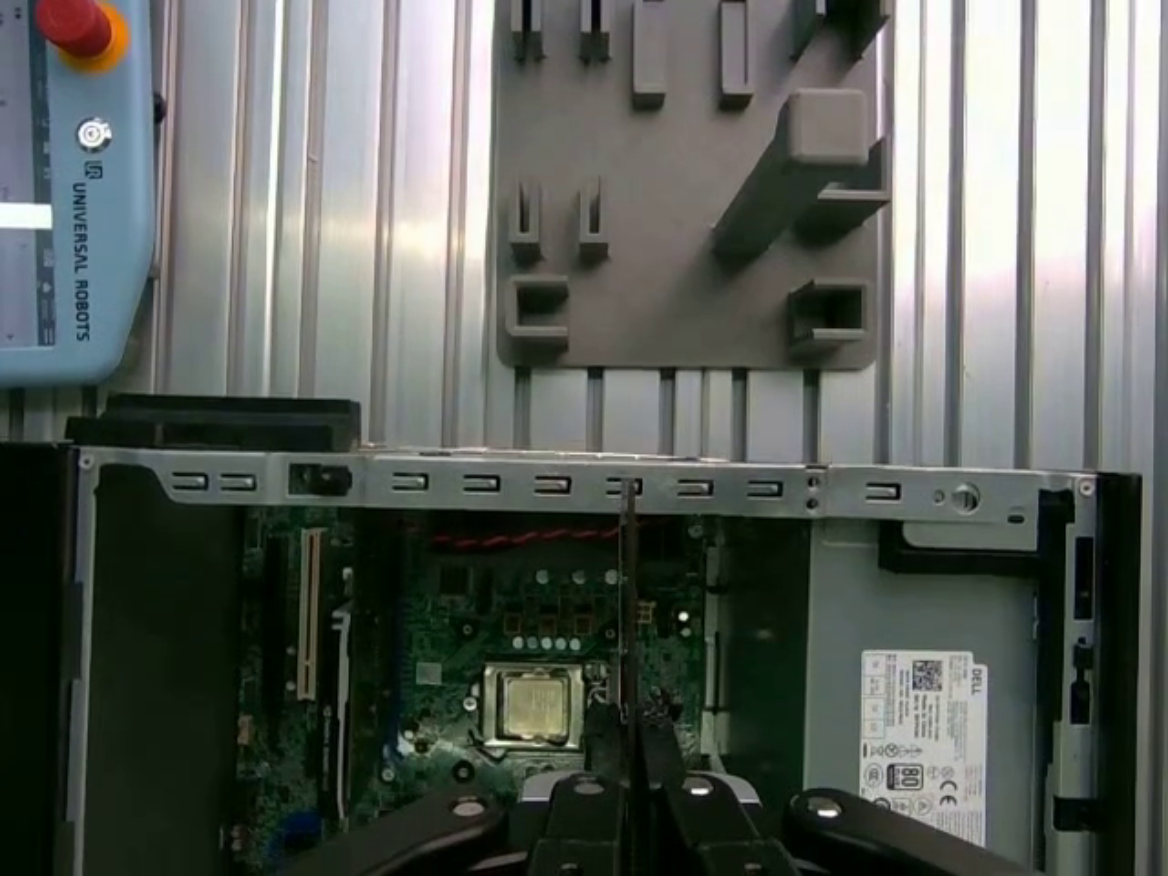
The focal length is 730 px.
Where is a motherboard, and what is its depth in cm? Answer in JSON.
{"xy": [424, 652], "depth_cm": 37.8}
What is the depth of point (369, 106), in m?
0.394
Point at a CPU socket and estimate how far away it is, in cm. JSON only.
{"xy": [533, 701], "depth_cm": 37.3}
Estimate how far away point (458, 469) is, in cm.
22.3
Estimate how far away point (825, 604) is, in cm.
24.0
